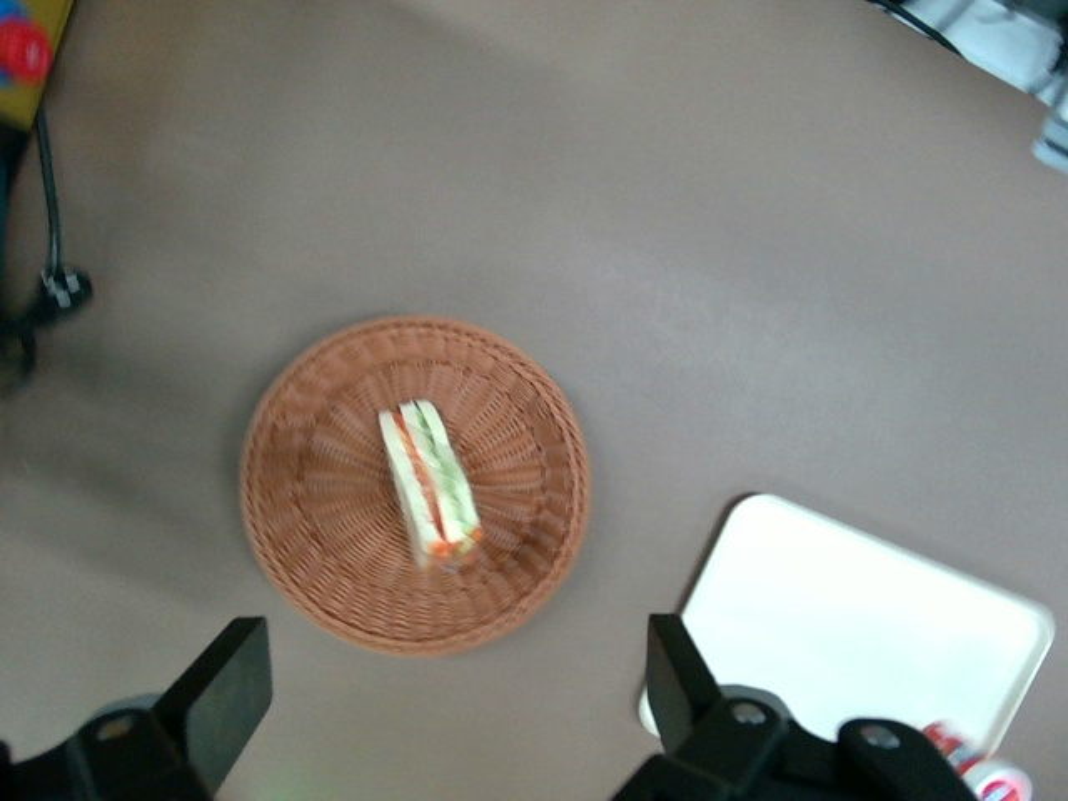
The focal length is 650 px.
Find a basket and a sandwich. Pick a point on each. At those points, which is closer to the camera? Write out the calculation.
Basket: at (317, 551), depth ≈ 58.3 cm
Sandwich: at (431, 479), depth ≈ 50.7 cm
Comparison: 50.7 < 58.3
Closer: sandwich
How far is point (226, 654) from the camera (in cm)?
12.5
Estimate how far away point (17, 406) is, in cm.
56.8
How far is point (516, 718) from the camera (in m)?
0.639
